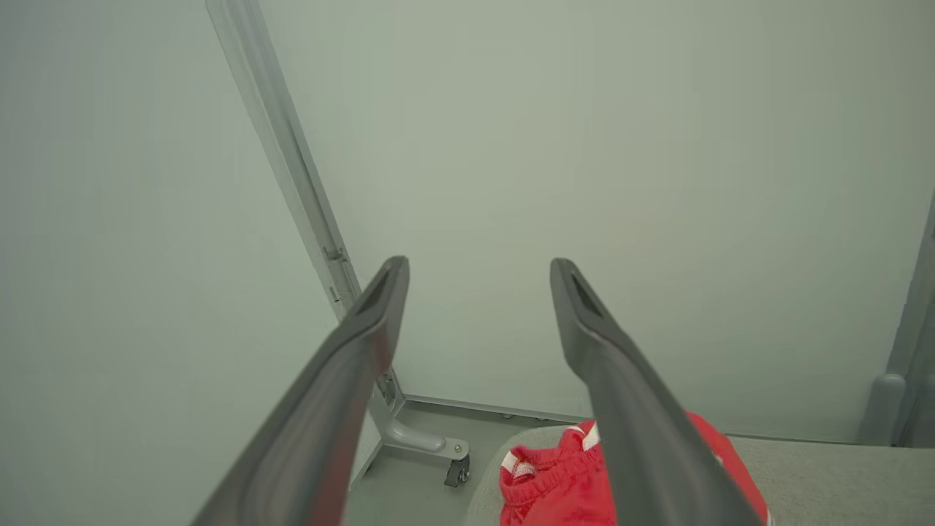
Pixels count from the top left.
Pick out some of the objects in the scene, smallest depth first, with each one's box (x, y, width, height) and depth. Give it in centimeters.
1. red shorts: [500, 413, 273, 113], 31.9 cm
2. white partition panel: [262, 0, 673, 441], 48.0 cm

